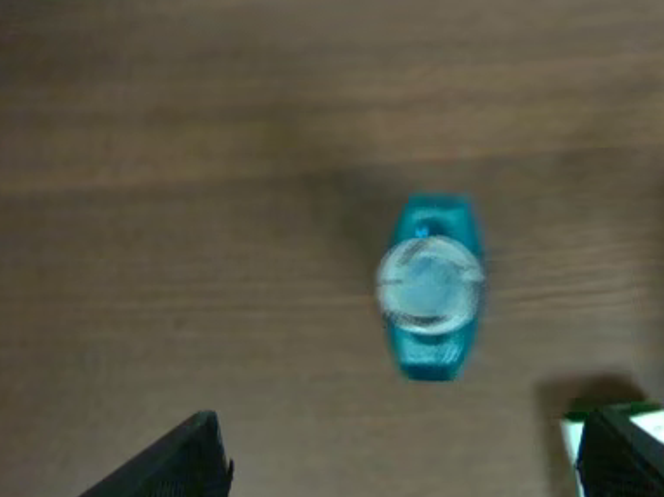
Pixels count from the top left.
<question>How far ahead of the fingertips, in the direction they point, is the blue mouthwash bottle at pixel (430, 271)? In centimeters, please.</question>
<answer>8.5</answer>
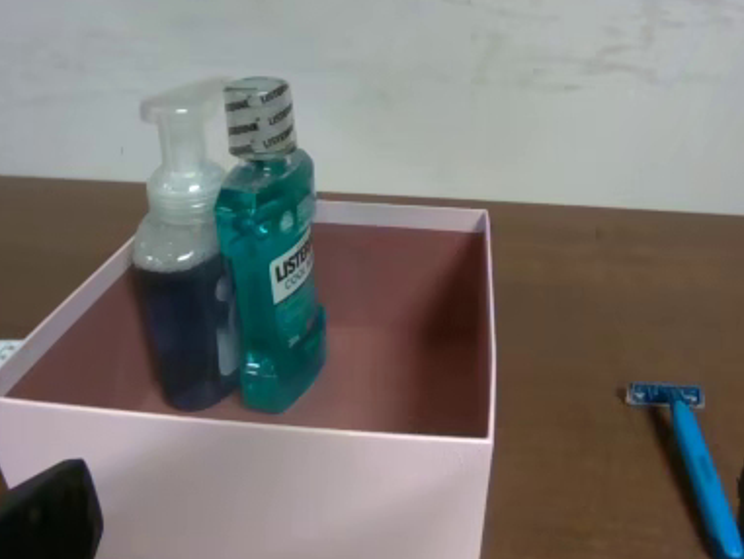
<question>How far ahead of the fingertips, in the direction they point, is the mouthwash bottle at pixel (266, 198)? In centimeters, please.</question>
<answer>21.3</answer>
